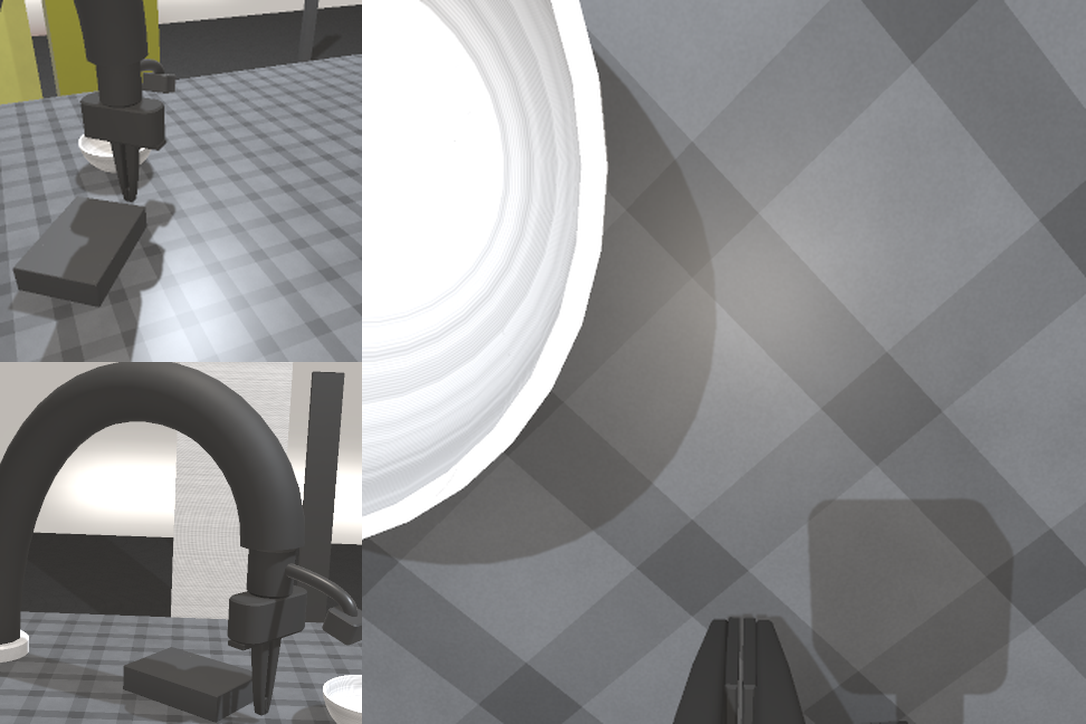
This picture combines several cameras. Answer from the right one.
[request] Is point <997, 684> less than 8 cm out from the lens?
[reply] Nope.
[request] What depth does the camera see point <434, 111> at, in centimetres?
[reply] I'd estimate 11.3 cm.
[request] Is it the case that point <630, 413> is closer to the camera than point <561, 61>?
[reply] Nope.
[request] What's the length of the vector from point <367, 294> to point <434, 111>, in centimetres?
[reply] Around 3.6 cm, point to point.
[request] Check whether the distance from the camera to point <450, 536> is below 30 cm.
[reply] Yep.
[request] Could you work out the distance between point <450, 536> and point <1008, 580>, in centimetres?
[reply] Looks like 12.0 cm.
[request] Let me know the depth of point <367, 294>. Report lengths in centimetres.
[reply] Approximately 12.2 cm.
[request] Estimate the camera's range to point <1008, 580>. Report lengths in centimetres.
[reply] About 13.9 cm.
